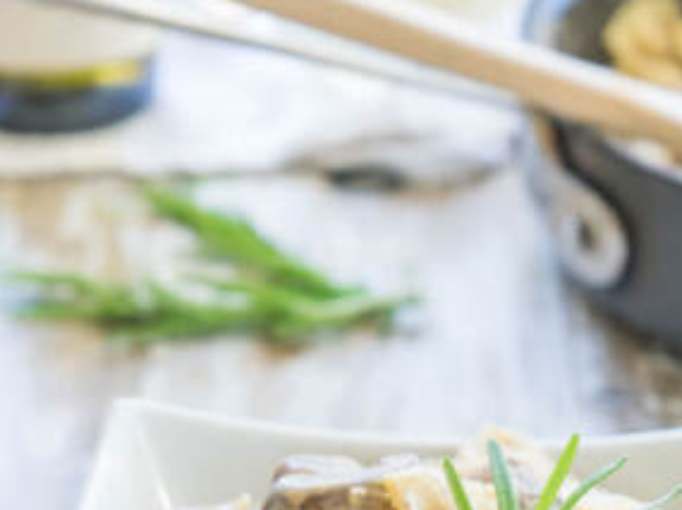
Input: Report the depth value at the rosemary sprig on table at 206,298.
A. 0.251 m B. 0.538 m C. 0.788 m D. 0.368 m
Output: C
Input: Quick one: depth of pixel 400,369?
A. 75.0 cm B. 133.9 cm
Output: A
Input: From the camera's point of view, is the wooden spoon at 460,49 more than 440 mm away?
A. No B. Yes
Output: B
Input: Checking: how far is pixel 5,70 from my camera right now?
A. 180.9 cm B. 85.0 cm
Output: B
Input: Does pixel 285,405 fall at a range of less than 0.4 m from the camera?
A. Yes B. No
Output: B
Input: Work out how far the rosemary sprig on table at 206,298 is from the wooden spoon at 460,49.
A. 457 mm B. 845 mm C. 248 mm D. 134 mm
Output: D
